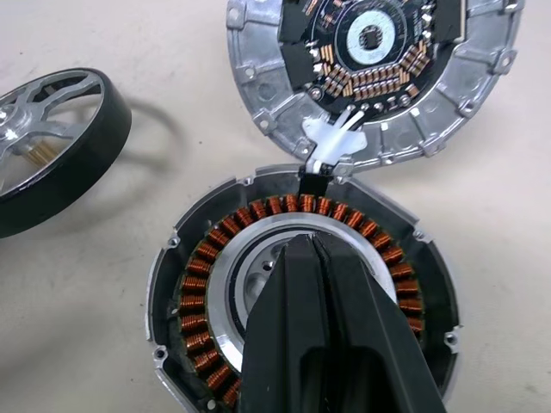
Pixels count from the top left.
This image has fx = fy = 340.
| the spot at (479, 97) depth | 11.4 cm |
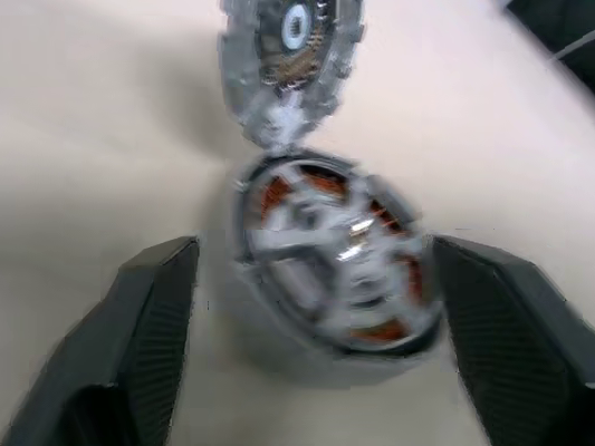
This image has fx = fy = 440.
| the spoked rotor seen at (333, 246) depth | 15.5 cm |
